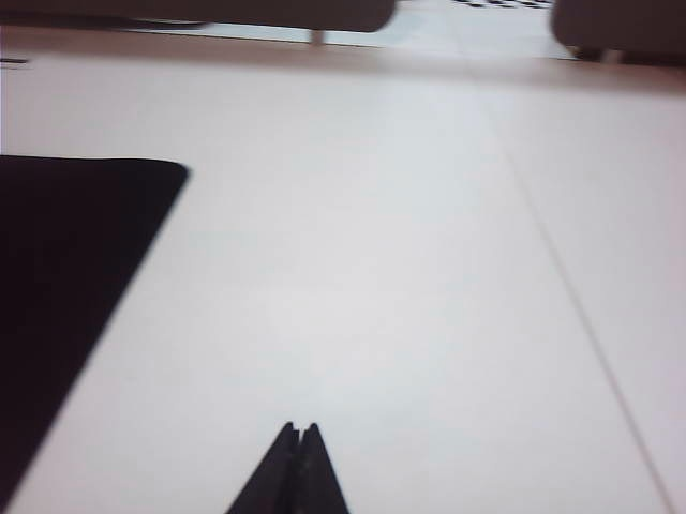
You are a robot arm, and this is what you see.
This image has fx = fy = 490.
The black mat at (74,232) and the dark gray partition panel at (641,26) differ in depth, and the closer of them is the black mat.
